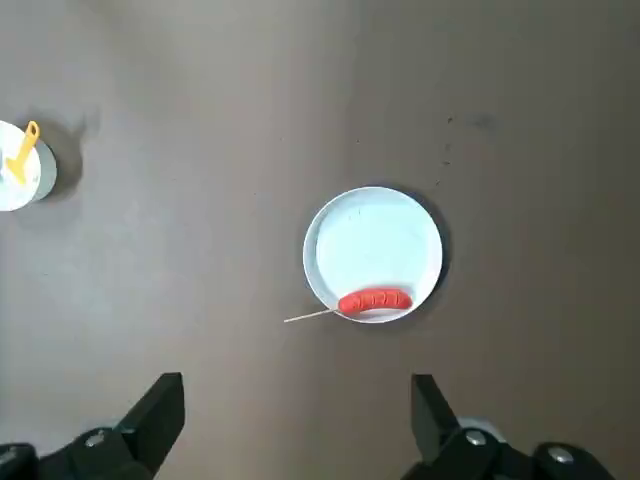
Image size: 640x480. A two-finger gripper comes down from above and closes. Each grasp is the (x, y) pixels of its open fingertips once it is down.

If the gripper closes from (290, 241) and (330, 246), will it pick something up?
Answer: Yes

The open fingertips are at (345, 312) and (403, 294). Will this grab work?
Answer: No

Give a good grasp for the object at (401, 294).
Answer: [[372, 278], [379, 328]]

